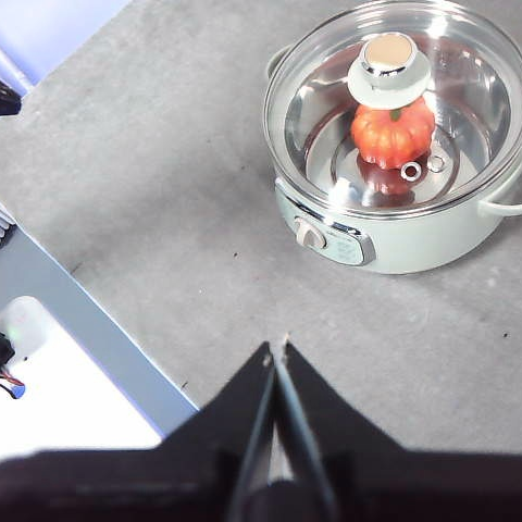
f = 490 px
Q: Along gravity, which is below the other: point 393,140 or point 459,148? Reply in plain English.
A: The one that's lower is point 459,148.
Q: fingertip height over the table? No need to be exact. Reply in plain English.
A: The fingertips are 37cm off the table.
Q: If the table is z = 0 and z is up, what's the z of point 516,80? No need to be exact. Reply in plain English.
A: Measured up from the table, point 516,80 is at 14cm.
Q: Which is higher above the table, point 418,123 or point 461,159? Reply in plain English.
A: The one that's higher is point 418,123.
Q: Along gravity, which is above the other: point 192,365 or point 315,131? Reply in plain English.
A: Of point 192,365 and point 315,131, point 315,131 is higher.
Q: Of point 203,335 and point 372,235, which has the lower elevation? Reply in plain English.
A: Of point 203,335 and point 372,235, point 203,335 is lower.
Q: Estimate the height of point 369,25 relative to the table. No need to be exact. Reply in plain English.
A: Point 369,25 is 14cm above the table.
